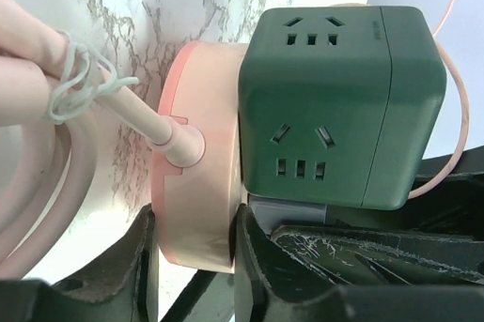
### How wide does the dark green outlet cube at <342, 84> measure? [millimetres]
56 mm.

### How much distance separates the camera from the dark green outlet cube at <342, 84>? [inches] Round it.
4 in.

